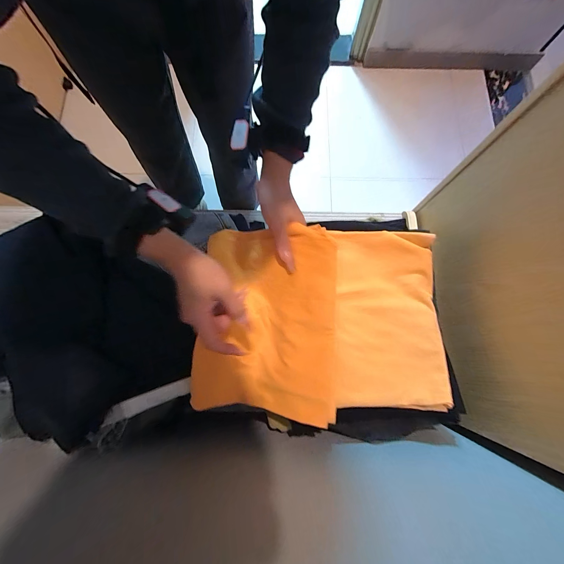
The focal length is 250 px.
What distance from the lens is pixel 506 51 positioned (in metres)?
1.18

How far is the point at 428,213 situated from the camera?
1.595ft

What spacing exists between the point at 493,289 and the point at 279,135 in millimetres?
375

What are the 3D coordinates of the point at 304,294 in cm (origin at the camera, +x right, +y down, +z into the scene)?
(3.1, 1.8, 35.0)

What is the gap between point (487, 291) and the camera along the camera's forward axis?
37.5 centimetres

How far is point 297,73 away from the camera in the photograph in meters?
0.30

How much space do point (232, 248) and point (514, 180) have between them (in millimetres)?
398

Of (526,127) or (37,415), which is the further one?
(37,415)

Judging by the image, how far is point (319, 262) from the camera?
1.115 ft

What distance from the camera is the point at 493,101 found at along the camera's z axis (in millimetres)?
1162

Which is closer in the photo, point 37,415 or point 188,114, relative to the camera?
point 37,415

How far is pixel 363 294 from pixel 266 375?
187mm

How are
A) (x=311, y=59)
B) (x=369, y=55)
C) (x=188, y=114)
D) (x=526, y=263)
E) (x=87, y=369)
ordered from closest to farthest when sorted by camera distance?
(x=311, y=59) → (x=526, y=263) → (x=87, y=369) → (x=188, y=114) → (x=369, y=55)

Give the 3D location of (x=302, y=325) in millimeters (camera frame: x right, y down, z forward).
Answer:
(28, 61, 347)

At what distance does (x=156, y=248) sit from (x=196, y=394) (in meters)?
0.20

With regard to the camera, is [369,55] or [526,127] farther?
[369,55]

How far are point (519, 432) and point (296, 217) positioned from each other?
38.0 centimetres

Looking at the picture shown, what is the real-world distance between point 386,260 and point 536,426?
0.26 m

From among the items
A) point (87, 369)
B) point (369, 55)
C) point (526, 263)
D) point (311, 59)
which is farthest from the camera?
point (369, 55)

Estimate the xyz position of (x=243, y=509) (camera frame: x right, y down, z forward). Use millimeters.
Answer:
(-57, 336, 372)

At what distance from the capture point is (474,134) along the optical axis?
119.0cm

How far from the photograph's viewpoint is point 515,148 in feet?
1.04

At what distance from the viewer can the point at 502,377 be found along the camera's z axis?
0.34 m
